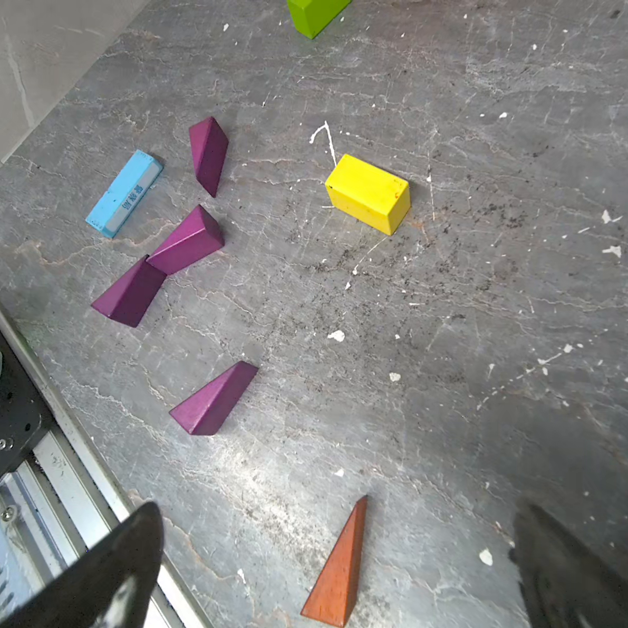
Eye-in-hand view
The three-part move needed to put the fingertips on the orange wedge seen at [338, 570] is 5 mm left, 119 mm down and 56 mm forward.
